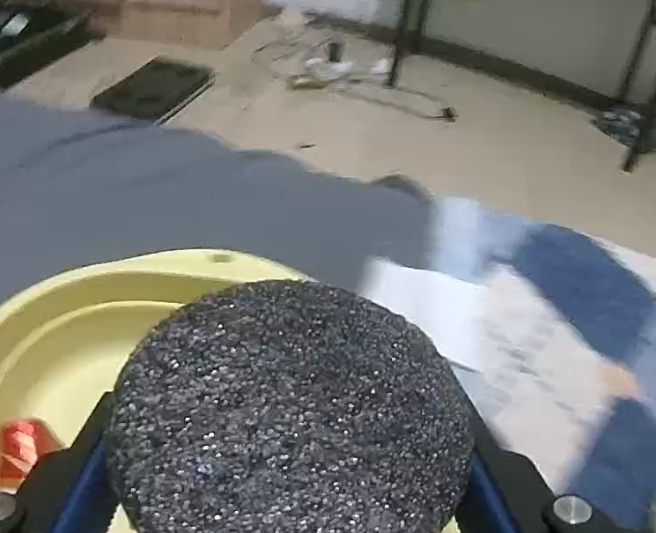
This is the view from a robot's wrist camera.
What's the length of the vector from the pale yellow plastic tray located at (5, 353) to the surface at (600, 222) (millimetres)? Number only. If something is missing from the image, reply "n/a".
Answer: 1408
